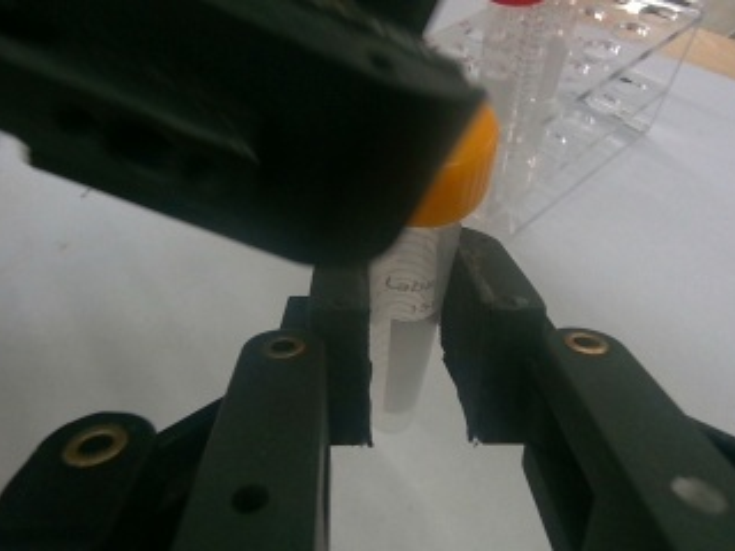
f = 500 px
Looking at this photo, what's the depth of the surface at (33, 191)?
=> 28.3cm, roughly.
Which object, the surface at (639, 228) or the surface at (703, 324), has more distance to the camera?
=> The surface at (639, 228) is deeper.
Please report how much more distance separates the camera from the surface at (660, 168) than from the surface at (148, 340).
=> 5.7cm.
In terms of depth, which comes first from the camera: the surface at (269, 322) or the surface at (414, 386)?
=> The surface at (414, 386) is closer.
